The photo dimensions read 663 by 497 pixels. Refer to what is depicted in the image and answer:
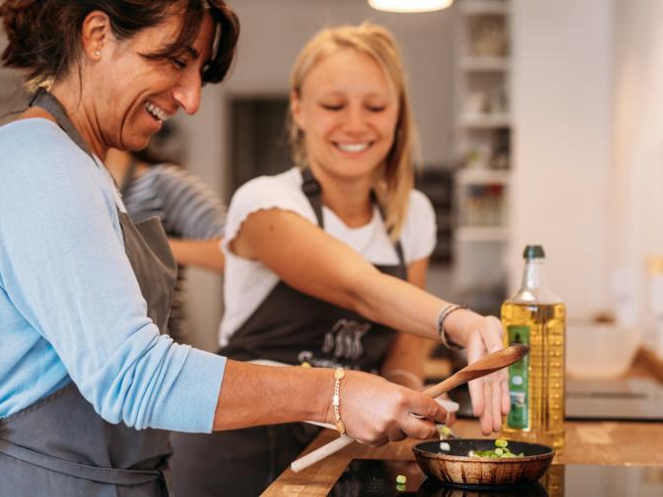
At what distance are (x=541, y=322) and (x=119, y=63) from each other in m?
0.79

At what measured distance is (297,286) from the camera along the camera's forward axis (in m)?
2.02

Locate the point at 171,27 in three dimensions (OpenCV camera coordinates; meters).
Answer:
(-0.22, -0.30, 1.41)

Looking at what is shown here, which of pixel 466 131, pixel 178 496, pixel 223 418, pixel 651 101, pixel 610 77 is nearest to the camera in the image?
pixel 223 418

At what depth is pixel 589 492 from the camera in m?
1.39

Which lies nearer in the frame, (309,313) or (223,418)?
(223,418)

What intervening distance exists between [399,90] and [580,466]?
3.17 feet

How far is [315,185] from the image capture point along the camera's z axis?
2193 mm

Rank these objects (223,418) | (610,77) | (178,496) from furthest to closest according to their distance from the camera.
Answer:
(610,77)
(178,496)
(223,418)

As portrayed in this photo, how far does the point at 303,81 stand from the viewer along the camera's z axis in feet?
7.49

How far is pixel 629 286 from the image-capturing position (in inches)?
146

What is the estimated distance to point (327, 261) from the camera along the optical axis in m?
1.93

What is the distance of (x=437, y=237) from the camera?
8.14 m

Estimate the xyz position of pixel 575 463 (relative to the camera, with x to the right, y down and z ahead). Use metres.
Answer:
(0.38, 0.33, 1.63)

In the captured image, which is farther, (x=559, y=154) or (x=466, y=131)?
(x=466, y=131)

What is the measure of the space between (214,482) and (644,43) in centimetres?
256

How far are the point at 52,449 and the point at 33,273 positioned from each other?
0.93 ft

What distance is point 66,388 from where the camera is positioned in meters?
1.39

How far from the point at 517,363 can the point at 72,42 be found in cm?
84

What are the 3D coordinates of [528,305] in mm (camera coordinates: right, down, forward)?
(319, 93, 1698)

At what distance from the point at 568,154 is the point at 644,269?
184cm

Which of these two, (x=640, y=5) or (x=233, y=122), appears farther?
(x=233, y=122)

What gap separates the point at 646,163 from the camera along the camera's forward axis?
375cm
